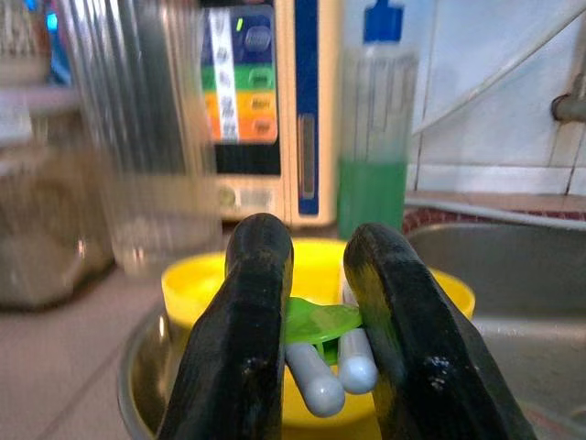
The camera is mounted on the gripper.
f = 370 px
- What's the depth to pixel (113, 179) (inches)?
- 10.4 inches
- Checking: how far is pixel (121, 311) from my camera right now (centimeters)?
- 25.8 centimeters
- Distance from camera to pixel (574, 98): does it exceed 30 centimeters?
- yep
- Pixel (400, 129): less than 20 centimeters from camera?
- nope
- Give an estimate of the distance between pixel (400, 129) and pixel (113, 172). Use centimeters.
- 22.1 centimeters
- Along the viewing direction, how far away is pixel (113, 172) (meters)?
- 0.261 meters
